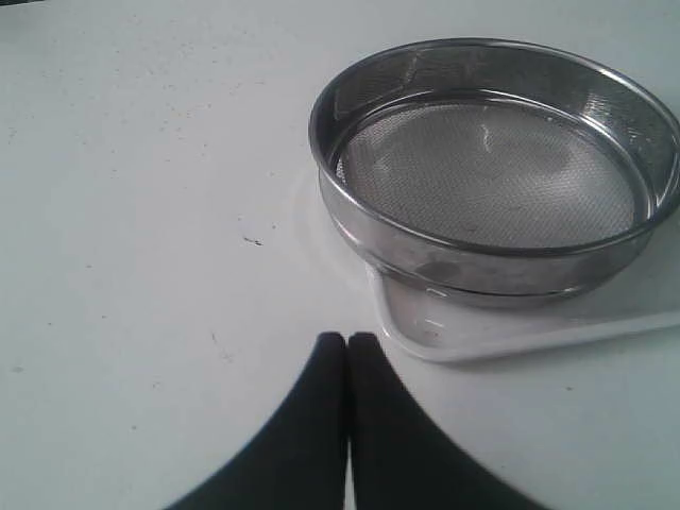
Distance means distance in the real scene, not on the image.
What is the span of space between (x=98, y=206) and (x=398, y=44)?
0.305 m

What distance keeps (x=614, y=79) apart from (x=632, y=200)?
8.1cm

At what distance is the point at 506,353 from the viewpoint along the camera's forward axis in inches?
9.92

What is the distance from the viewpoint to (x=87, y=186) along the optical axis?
37.7 cm

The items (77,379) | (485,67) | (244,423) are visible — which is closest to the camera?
(244,423)

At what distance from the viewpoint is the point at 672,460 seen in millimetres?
218

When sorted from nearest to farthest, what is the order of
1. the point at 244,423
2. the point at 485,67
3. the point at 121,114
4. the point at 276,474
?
the point at 276,474 → the point at 244,423 → the point at 485,67 → the point at 121,114

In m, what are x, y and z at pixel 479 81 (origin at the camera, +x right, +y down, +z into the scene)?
(0.104, -0.111, 0.387)

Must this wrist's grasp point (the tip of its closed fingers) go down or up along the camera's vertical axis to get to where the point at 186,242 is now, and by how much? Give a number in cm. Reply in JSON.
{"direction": "up", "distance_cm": 2.5}

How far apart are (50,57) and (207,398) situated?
1.422ft

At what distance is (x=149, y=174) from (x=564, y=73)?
0.981 ft

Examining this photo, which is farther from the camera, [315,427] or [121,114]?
[121,114]

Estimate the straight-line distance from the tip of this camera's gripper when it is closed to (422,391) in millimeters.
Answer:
140

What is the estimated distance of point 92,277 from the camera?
0.313 m

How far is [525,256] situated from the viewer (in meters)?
0.230

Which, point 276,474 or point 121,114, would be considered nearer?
point 276,474

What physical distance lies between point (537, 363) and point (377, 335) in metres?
0.078

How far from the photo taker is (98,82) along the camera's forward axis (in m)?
0.483

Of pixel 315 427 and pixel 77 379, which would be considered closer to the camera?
pixel 315 427

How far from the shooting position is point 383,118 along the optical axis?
38.1 cm

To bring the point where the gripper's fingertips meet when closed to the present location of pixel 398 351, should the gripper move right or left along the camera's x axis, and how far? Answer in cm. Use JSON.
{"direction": "right", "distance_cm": 2.9}

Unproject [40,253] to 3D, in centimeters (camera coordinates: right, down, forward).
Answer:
(-18.7, 1.4, 33.2)

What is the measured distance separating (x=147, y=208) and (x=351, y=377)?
295 millimetres

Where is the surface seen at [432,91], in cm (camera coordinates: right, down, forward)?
(7.0, -10.4, 39.0)

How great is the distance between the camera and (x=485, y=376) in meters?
0.250

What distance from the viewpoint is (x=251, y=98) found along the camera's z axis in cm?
44.7

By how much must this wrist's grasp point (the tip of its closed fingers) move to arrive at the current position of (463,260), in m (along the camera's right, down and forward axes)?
(0.056, -0.018, 0.123)
